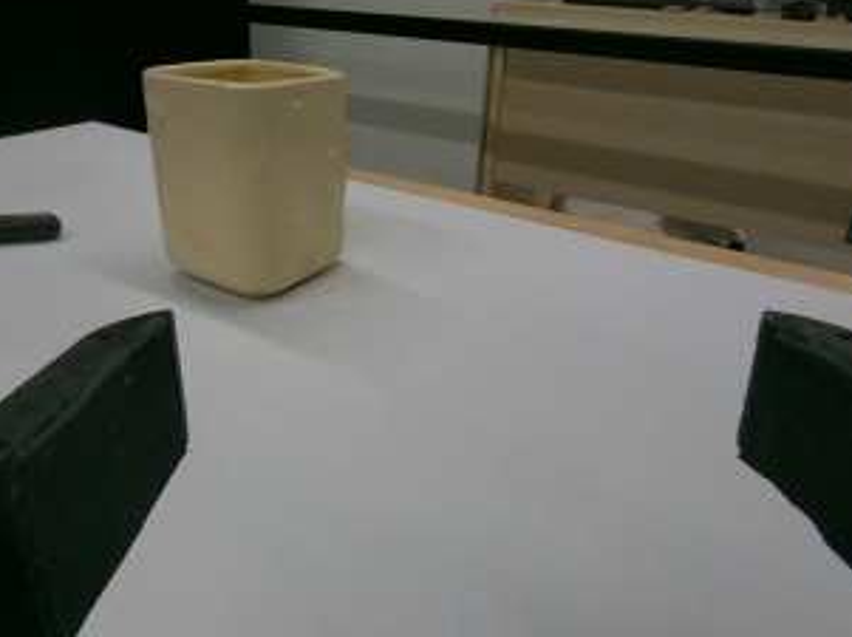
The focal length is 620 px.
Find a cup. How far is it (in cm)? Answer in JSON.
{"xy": [242, 114], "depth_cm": 27.4}
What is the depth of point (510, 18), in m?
1.383
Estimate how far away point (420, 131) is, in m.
1.620
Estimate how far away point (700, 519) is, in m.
0.199
